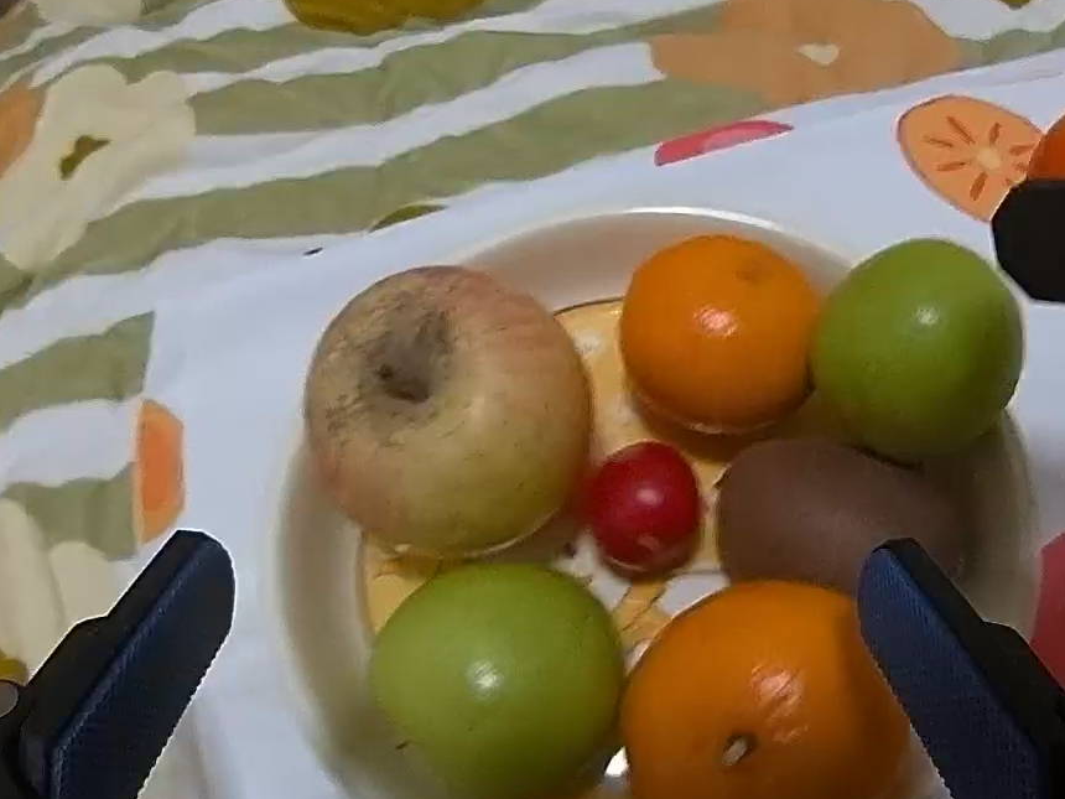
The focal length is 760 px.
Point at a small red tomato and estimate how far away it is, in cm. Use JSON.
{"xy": [644, 506], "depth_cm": 17.9}
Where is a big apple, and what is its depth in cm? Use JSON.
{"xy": [450, 404], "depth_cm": 16.3}
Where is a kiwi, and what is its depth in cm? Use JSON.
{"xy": [827, 509], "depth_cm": 16.0}
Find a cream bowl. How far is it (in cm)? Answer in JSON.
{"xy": [307, 559], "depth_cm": 18.6}
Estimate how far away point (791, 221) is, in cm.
27.2
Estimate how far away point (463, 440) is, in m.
0.160
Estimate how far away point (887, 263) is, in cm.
16.5
